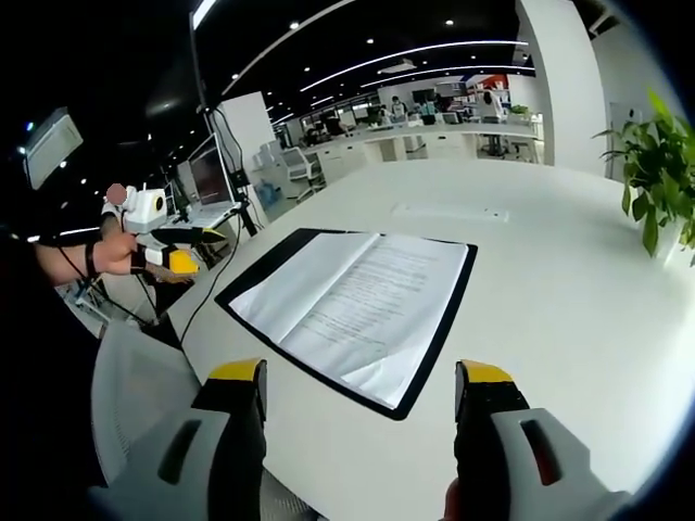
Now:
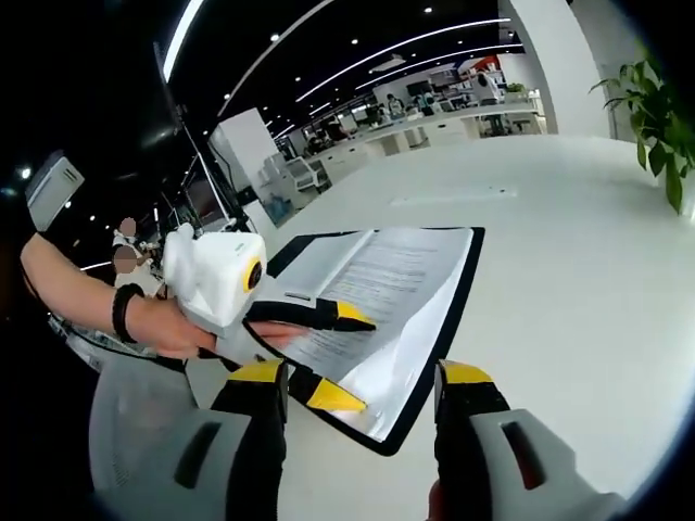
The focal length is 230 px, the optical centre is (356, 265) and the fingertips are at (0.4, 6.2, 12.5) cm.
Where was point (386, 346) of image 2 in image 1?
[397, 333]
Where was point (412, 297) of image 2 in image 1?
[416, 295]
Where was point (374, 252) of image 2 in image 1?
[381, 254]
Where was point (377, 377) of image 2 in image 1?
[386, 362]
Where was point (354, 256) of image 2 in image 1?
[362, 255]
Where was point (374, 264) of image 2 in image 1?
[381, 264]
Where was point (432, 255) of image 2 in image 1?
[433, 263]
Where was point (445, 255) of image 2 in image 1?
[445, 264]
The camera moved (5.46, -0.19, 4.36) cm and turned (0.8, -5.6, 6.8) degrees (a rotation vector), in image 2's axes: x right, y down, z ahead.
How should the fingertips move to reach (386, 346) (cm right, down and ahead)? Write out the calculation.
In image 1: (397, 333)
Lens distortion: small
Without the rotation = (397, 333) rotated by (-0.8, 5.6, -6.8) degrees = (429, 331)
Disparity in x = 429 - 386 = 43 px
Pixels from centre = 429 - 356 = 73 px
Depth = (focal length * move right - pixels from centre * move ahead) / disparity = (230 * 5.46 - 73 * 4.36) / 43 = (1255.8 - 318.28) / 43 = 937.52 / 43 = 21.8 cm
Right of the camera ~ 3.0 cm
Down from the camera ~ 8.1 cm
Offset = (right, down, depth) - fingertips = (3.0, 8.1, 21.8) - (0.4, 6.2, 12.5) = (2.6, 1.9, 9.3) cm
Between the fingers? no
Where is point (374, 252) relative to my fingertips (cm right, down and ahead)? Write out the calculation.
In image 1: (381, 254)
Lens distortion: small
Without the rotation = (381, 254) rotated by (-0.8, 5.6, -6.8) degrees = (403, 253)
Disparity in x = 403 - 374 = 29 px
Pixels from centre = 403 - 356 = 47 px
Depth = (focal length * move right - pixels from centre * move ahead) / disparity = (230 * 5.46 - 47 * 4.36) / 29 = (1255.8 - 204.92) / 29 = 1050.88 / 29 = 36.2 cm
Right of the camera = (x - centre x) * depth / focal length = (374 - 356) * 36.2 / 230 = 2.8 cm
Down from the camera = (y - centre y) * depth / focal length = (252 - 265) * 36.2 / 230 = -2.0 cm
Offset = (right, down, depth) - fingertips = (2.8, -2.0, 36.2) - (0.4, 6.2, 12.5) = (2.4, -8.2, 23.7) cm
Between the fingers? no
